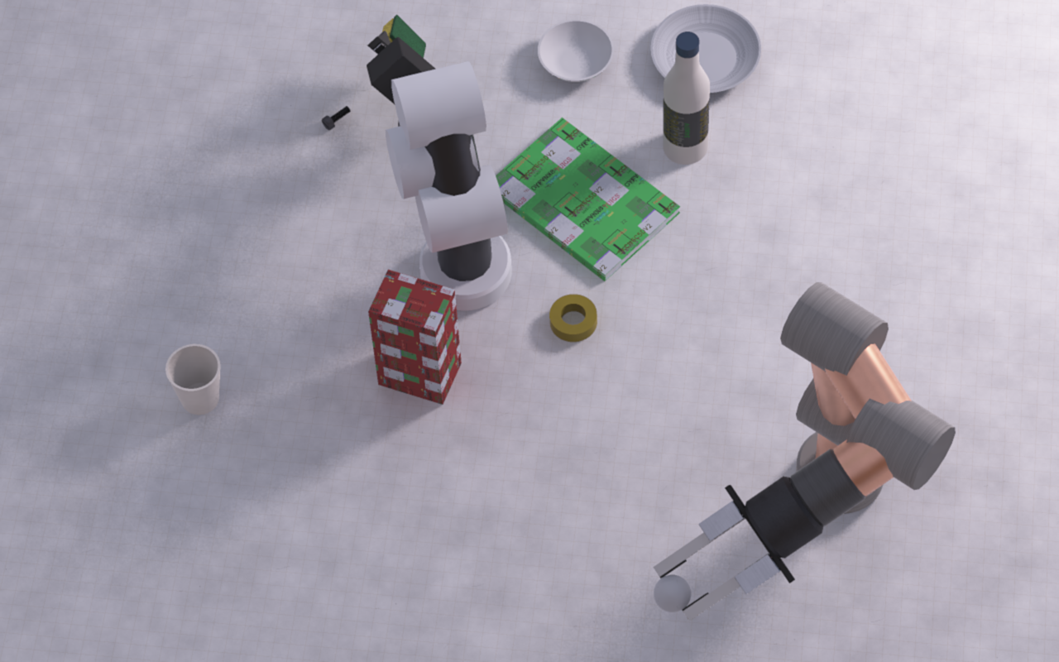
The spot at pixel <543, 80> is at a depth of 430 cm.
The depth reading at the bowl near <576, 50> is 432 cm.
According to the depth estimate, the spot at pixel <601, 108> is 427 cm from the camera.
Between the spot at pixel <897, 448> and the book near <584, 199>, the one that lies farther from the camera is the book near <584, 199>.
